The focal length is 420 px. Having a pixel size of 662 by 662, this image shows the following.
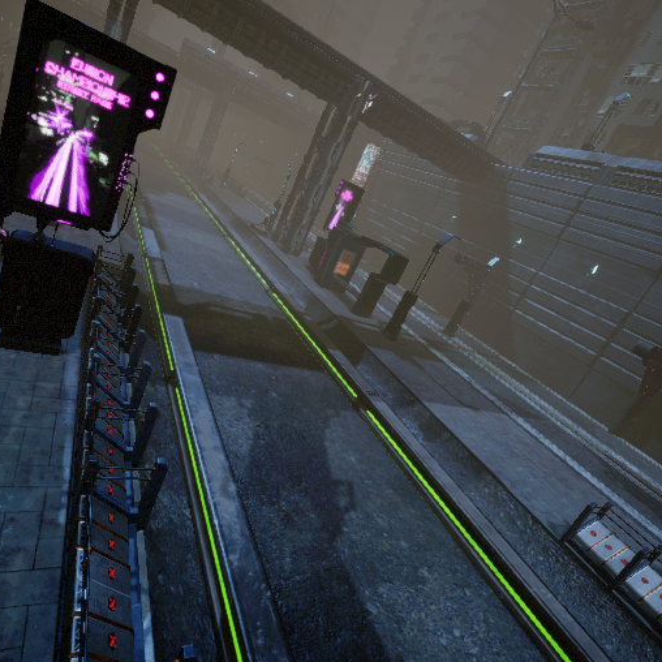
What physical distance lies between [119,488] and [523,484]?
11.4 m

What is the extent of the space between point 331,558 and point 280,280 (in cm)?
1807

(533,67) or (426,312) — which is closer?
(426,312)

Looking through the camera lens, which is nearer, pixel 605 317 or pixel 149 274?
pixel 149 274

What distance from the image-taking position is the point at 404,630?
26.1 ft

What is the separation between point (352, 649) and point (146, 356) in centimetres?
834

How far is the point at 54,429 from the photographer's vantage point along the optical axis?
6.71 meters

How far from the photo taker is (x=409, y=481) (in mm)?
12397

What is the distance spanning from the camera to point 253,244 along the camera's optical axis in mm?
29811

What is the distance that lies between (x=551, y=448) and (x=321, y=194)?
65.1 feet

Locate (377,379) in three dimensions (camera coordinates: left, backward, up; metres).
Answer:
(-1.76, -16.82, -1.90)

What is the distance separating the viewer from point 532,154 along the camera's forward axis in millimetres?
30818

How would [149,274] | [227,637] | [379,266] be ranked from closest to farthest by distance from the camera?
[227,637], [149,274], [379,266]

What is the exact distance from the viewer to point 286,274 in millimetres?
25112

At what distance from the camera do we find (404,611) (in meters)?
8.31

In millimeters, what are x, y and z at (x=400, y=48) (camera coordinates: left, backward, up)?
(-11611, -69761, 47927)

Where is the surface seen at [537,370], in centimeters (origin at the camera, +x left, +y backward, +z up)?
(-1287, -2756, -243)

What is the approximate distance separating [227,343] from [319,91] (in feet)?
60.5

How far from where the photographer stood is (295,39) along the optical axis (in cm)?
2214

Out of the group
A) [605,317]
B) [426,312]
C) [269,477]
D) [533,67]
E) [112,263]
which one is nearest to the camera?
[269,477]

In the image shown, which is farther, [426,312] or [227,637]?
[426,312]

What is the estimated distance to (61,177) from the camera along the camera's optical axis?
277 inches

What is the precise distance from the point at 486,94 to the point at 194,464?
71556 mm
